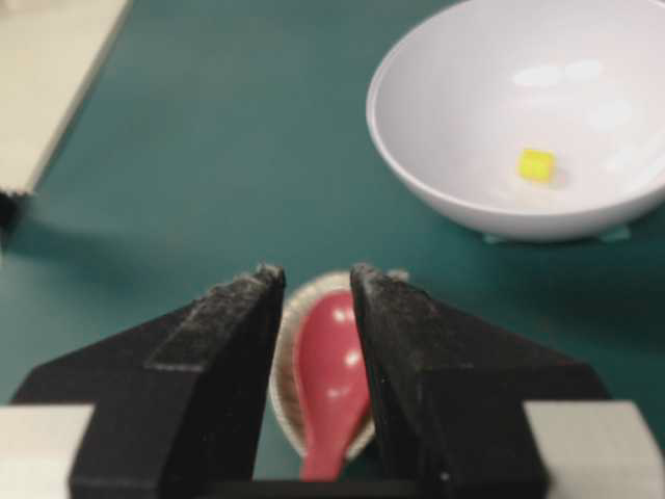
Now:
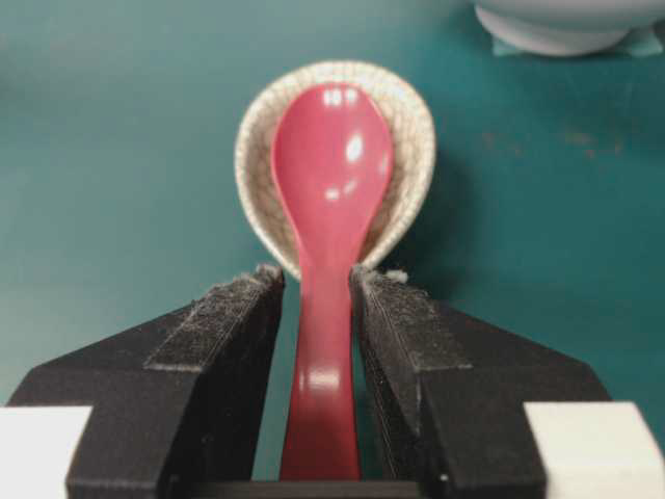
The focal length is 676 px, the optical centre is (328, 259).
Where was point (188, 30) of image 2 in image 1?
[252, 222]
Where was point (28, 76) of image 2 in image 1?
[137, 264]
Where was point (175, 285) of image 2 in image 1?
hidden
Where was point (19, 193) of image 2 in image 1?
hidden
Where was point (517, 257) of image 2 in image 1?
hidden
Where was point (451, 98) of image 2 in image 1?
[447, 283]
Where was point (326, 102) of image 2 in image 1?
[335, 307]
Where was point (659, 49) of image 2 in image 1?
[628, 236]
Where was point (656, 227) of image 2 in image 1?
hidden
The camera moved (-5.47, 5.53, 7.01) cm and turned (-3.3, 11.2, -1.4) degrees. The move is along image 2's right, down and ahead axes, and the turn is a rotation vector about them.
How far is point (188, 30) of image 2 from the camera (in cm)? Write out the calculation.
Same point in image 1: (252, 222)
Lens distortion: small
Without the rotation = (252, 222) rotated by (3.3, -11.2, 1.4) degrees = (114, 177)
Shift in y = 177 - 30 = 147 px
Pixels from centre = 177 - 259 = -82 px
Depth = (focal length * move down - pixels from centre * move ahead) / shift = (676 * 5.53 - (-82) * 7.01) / 147 = (3738.28 - (-574.82)) / 147 = 4313.1 / 147 = 29.3 cm
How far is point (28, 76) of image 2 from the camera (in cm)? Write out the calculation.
Same point in image 1: (137, 264)
Lens distortion: small
Without the rotation = (137, 264) rotated by (3.3, -11.2, 1.4) degrees = (-16, 217)
Shift in y = 217 - 76 = 141 px
Pixels from centre = 217 - 259 = -42 px
Depth = (focal length * move down - pixels from centre * move ahead) / shift = (676 * 5.53 - (-42) * 7.01) / 141 = (3738.28 - (-294.42)) / 141 = 4032.7 / 141 = 28.6 cm
